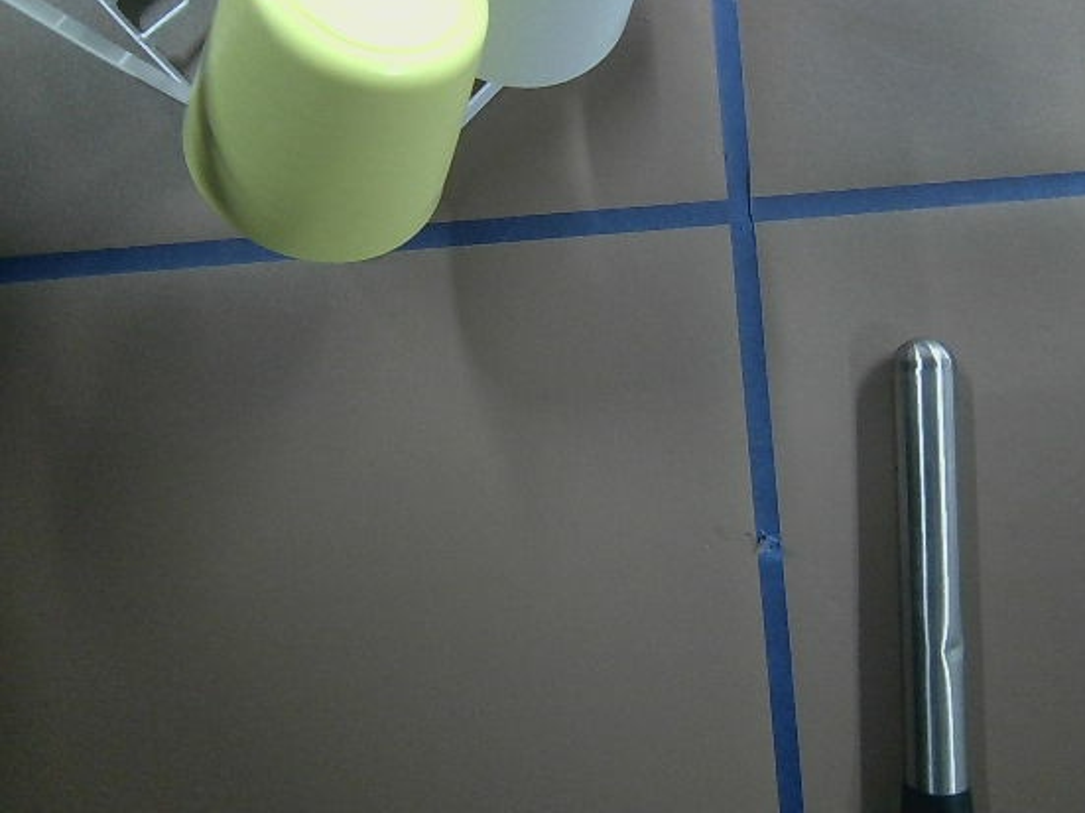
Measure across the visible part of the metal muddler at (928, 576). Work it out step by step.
Physical size ≈ 2.0 cm
Edges: (902, 577), (957, 576)
Size in the image = sqrt((957 - 902)^2 + (577 - 576)^2) = 55 px
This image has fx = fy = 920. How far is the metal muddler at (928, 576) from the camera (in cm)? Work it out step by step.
Distance = focal length * physical size / size in the image = 920 * 2.0 / 55 = 33.5 cm
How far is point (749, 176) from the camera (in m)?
0.363
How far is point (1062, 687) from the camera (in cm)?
37.1
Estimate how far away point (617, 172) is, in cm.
36.0
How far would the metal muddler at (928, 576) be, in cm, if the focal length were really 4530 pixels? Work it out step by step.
Distance = focal length * physical size / size in the image = 4530 * 2.0 / 55 = 164.7 cm
